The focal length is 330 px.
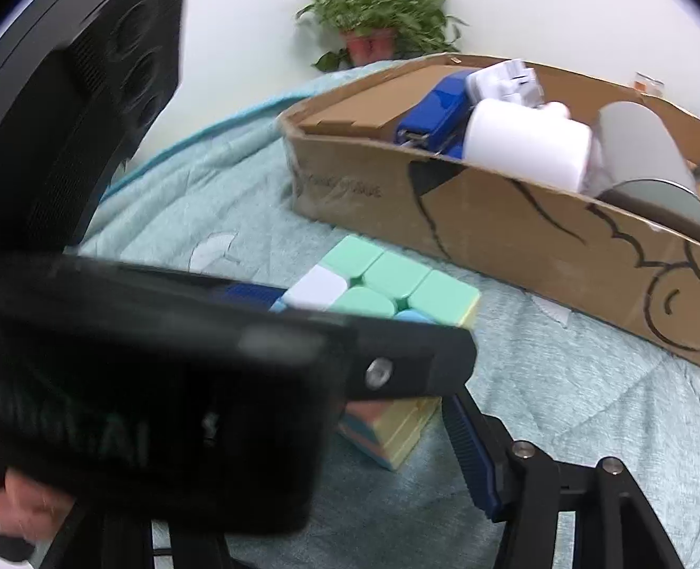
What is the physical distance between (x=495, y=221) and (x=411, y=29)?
2.673ft

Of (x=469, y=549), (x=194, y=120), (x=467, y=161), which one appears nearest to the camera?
(x=469, y=549)

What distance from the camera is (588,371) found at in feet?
0.397

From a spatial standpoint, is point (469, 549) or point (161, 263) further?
point (161, 263)

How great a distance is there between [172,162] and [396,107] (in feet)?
0.990

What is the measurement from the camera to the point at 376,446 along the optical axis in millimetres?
96

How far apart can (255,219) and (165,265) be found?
88mm

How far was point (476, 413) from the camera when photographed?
0.283ft

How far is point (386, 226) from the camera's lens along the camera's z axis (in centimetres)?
20.0

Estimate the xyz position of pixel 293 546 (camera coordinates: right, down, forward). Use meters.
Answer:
(-0.024, 0.102, 0.095)

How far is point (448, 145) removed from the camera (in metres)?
0.174

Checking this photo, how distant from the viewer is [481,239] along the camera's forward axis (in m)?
0.160

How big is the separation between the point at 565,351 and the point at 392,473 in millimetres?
101

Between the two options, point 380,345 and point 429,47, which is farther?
point 429,47

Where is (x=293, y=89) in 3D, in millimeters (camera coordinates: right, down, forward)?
(-105, -351, 504)

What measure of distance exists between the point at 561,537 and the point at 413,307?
11.0 cm

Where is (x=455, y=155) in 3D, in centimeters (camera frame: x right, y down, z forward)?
(6.0, -7.5, 17.1)

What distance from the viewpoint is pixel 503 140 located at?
0.125 m

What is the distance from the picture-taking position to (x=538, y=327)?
146 millimetres

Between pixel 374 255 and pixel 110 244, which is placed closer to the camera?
pixel 374 255

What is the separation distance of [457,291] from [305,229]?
162 millimetres

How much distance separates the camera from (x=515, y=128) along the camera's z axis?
4.82 inches

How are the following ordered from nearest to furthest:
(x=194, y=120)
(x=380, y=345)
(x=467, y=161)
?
1. (x=380, y=345)
2. (x=467, y=161)
3. (x=194, y=120)
